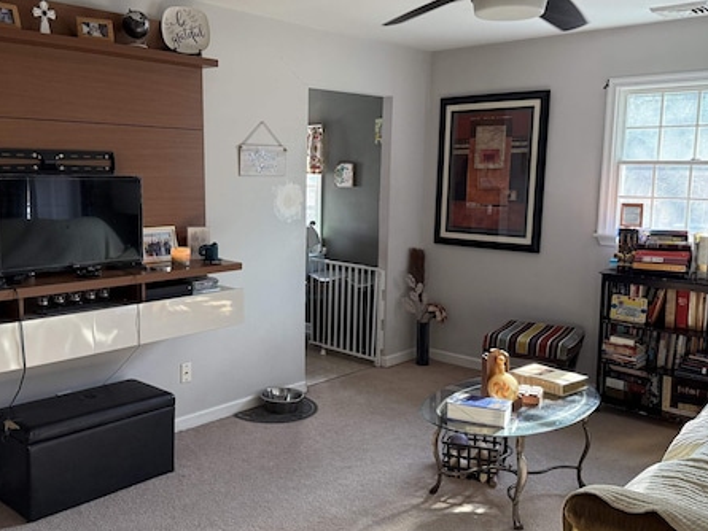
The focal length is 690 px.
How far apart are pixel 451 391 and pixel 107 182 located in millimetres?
1936

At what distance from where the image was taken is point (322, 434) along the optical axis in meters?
3.92

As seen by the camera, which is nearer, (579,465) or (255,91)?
(579,465)

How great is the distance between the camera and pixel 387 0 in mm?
3708

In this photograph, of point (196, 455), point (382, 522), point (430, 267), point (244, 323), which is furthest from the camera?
point (430, 267)

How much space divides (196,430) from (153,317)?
3.09 ft

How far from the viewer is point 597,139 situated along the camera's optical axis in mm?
4655

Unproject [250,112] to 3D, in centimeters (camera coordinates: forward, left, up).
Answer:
(404, 62, 91)

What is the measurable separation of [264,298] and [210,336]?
18.4 inches

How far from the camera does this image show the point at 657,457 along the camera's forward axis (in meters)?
3.77

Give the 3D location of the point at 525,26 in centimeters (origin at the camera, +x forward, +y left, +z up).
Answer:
(439, -107, 150)

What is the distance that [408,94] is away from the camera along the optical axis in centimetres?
522

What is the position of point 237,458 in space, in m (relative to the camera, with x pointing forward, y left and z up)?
(3.54, 0.61, -1.01)

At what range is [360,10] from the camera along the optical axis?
3927 millimetres

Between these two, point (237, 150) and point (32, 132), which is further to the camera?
point (237, 150)

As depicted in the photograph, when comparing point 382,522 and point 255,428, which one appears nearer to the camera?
point 382,522

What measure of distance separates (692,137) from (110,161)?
346 centimetres

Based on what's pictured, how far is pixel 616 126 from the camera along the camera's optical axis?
4.58 meters

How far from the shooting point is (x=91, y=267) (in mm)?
3108

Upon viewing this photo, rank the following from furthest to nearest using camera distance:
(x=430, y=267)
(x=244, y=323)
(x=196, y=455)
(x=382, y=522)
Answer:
(x=430, y=267) → (x=244, y=323) → (x=196, y=455) → (x=382, y=522)

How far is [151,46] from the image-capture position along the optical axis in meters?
3.49

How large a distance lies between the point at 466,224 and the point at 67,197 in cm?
313

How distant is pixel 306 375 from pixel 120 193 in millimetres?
2231
